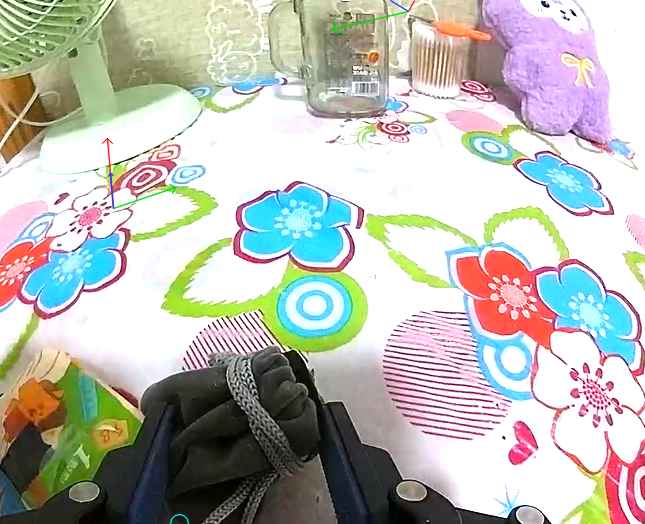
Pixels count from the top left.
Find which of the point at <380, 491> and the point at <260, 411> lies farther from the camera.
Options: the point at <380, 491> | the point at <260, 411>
the point at <260, 411>
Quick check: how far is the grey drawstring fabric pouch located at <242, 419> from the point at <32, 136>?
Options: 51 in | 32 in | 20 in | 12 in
20 in
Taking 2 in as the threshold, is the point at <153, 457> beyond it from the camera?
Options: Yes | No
Yes
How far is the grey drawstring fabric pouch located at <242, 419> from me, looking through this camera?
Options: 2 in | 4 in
4 in
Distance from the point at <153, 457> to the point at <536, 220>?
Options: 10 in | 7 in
10 in
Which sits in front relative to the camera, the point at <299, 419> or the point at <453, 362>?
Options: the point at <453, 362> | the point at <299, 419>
the point at <299, 419>
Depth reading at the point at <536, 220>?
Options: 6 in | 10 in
10 in
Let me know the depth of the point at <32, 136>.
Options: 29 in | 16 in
16 in
